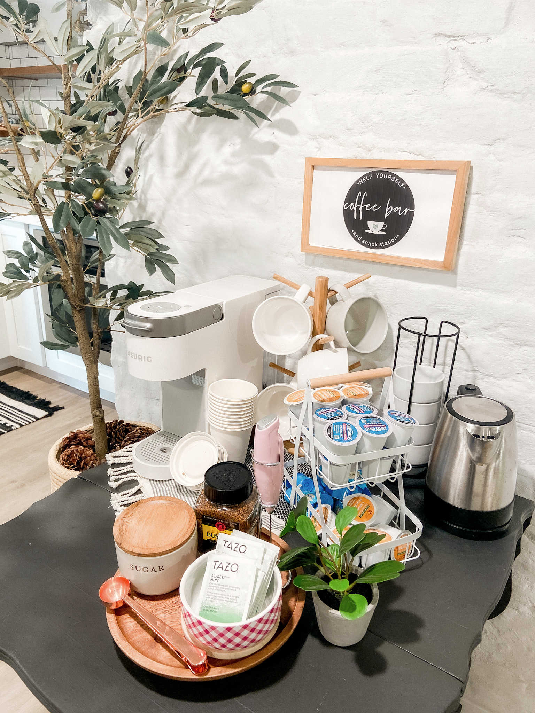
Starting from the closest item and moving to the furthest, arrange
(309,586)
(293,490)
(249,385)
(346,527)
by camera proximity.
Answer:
(309,586), (346,527), (293,490), (249,385)

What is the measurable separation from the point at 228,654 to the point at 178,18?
1.43m

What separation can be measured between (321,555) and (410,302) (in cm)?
73

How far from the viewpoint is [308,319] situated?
123 centimetres

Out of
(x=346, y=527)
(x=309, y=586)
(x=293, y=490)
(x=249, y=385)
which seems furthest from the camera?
(x=249, y=385)

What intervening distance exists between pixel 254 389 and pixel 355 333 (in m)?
0.31

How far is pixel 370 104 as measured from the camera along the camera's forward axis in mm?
1218

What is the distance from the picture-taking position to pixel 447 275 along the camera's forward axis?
1211 mm

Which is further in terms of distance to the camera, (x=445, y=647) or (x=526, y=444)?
(x=526, y=444)

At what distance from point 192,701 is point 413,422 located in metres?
0.57

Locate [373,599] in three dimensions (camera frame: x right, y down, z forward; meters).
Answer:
(0.16, 0.36, 0.75)

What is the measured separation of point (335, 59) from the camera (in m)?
1.24

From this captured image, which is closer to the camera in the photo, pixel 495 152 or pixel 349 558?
pixel 349 558

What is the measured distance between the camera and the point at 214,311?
121 cm

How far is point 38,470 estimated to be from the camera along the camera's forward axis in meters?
2.41

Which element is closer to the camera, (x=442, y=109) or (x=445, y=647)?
(x=445, y=647)

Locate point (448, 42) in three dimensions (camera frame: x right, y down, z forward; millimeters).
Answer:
(390, -678, 1090)

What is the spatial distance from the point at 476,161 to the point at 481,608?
90 centimetres

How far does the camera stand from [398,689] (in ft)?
2.30

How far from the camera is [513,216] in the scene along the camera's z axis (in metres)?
1.10

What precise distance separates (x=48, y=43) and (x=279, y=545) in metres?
1.23

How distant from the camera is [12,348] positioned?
3250mm

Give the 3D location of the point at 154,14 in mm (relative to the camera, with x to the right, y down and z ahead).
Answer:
(-258, -781, 1154)
